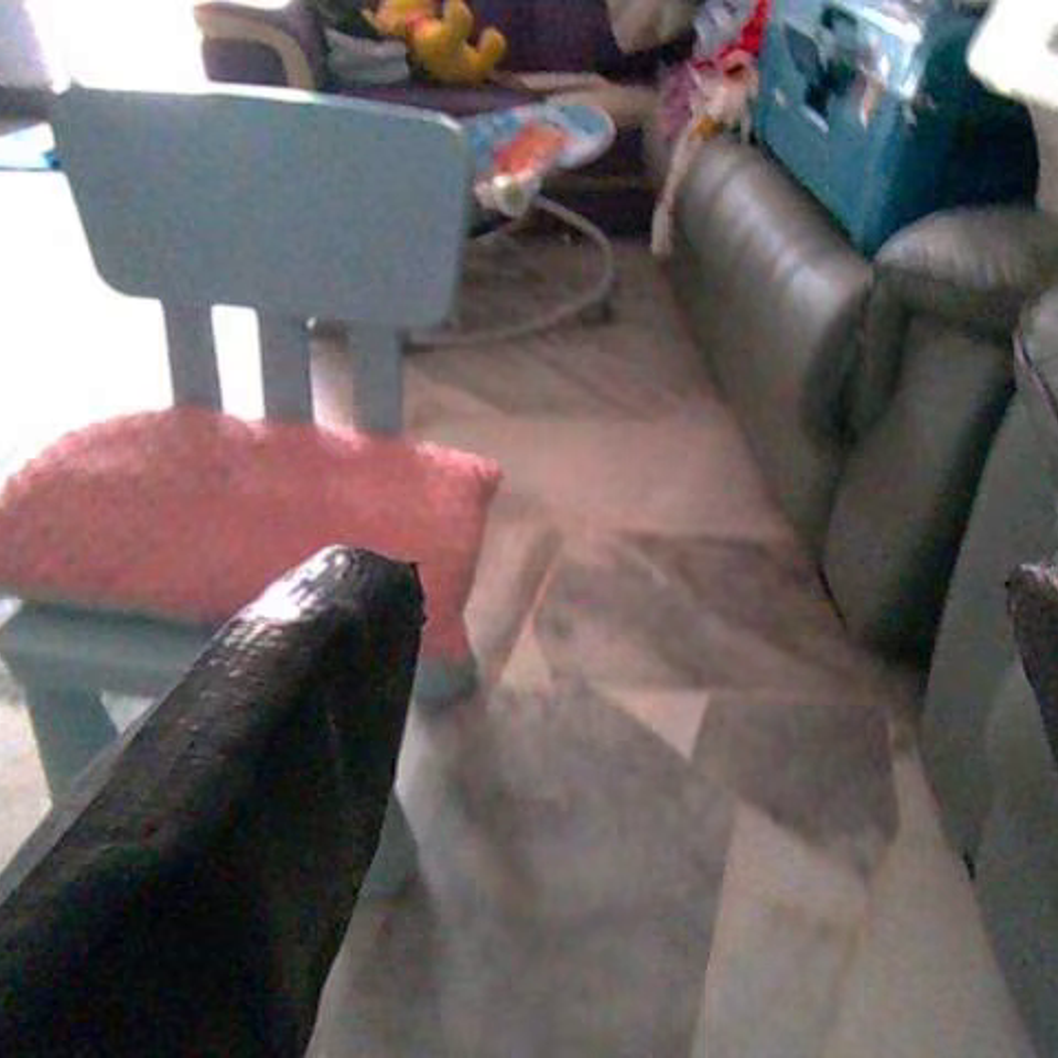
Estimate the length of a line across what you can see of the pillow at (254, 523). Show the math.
Real size: about 38.4 cm
Opposite edges: (5, 488), (476, 556)
Size in the image = sqrt((476 - 5)^2 + (556 - 488)^2) = 476 px
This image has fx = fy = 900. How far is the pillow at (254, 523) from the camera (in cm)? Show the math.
Depth = focal length * real size / size in the image = 900 * 38.4 / 476 = 72.6 cm
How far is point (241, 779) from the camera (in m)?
0.062
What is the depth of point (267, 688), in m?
0.068
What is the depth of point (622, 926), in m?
0.832
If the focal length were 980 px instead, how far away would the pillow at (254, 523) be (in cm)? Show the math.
Depth = focal length * real size / size in the image = 980 * 38.4 / 476 = 79.1 cm
